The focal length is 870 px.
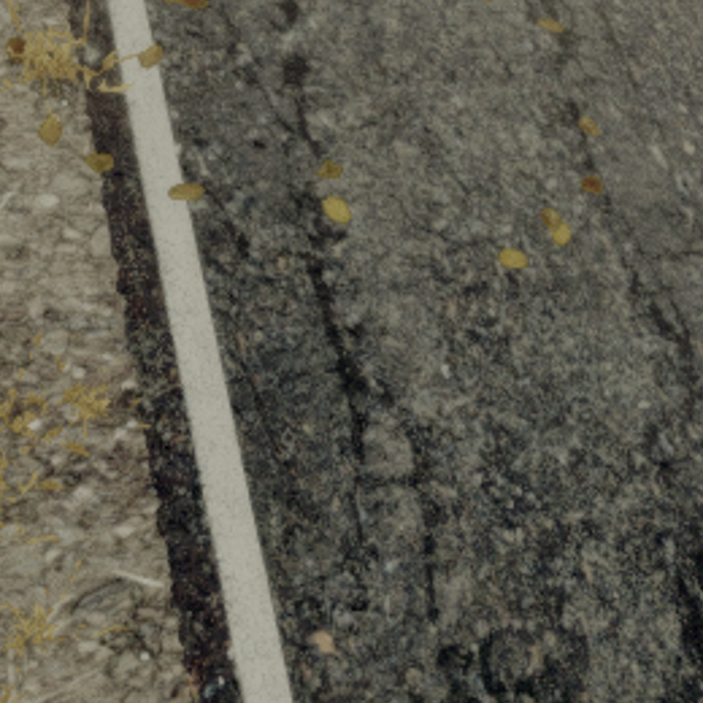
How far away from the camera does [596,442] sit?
4.01 meters

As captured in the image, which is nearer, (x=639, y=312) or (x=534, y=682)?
(x=534, y=682)

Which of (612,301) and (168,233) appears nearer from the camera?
(168,233)

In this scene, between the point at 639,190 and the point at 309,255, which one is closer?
the point at 309,255

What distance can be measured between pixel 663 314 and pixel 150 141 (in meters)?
2.70

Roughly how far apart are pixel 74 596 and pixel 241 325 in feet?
4.06

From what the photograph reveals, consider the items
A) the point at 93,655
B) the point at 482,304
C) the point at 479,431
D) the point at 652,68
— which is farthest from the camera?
the point at 652,68

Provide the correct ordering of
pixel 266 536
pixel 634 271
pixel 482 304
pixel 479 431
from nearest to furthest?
1. pixel 266 536
2. pixel 479 431
3. pixel 482 304
4. pixel 634 271

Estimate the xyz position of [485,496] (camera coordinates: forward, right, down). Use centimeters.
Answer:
(376, 61, 64)

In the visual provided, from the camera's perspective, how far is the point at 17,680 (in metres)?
3.19

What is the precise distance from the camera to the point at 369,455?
3.71 metres

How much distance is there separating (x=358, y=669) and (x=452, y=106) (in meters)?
2.93

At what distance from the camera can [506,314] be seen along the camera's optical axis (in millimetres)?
4194

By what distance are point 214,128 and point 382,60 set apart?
41.6 inches

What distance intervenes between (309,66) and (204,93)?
59 centimetres

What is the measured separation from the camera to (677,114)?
520cm

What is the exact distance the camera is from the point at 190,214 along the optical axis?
4.01 m

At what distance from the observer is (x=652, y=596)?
3.75m

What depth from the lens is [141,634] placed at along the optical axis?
11.0 feet

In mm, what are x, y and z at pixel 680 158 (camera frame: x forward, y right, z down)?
(5036, 2024, -1181)

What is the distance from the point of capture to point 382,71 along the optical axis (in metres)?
4.65

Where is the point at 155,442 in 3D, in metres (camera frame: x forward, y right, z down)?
(3.62, -0.75, 0.36)

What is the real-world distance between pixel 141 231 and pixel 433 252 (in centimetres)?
134
